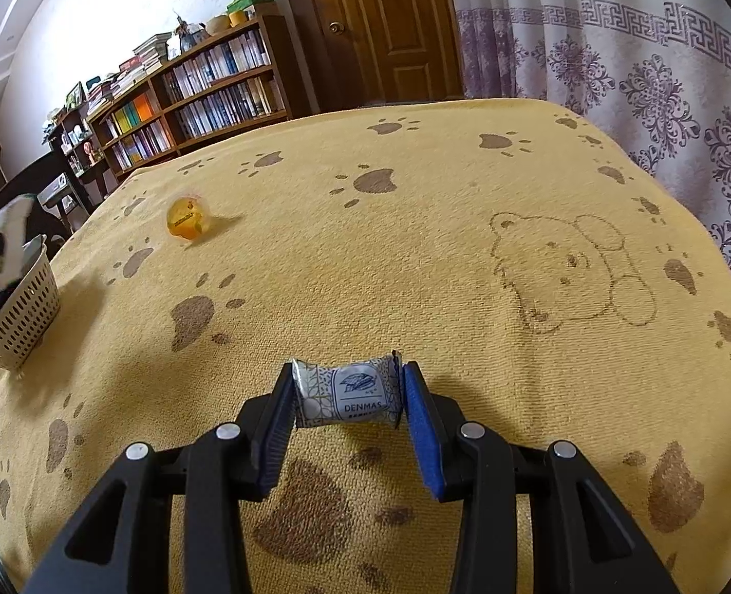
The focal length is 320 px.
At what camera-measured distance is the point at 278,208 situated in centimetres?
25.5

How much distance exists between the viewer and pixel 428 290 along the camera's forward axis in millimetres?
166

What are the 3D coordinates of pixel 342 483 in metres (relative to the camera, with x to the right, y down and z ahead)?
(-0.008, 0.073, 0.108)

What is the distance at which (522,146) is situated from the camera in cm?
26.4

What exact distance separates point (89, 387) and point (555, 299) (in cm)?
30.9

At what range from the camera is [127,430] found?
0.134 metres

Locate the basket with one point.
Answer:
(23, 312)

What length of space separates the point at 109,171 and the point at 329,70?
187.1 centimetres

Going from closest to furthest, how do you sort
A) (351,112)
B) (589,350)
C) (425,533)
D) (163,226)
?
1. (425,533)
2. (589,350)
3. (163,226)
4. (351,112)

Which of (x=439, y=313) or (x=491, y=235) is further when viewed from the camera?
(x=491, y=235)

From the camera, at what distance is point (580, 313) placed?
13.6cm

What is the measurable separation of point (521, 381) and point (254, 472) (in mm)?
110

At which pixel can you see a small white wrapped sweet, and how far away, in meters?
(347,395), 0.105 meters

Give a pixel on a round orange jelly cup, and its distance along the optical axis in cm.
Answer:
(186,218), 24.2 cm

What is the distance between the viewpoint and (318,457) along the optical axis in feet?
0.384

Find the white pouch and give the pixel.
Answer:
(7, 239)

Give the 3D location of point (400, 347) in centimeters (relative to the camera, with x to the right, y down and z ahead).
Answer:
(1.6, 2.3, 14.6)

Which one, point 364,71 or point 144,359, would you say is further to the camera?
point 364,71

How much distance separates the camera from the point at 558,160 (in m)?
0.238

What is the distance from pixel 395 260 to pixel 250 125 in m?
1.629

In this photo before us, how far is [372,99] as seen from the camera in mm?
1406
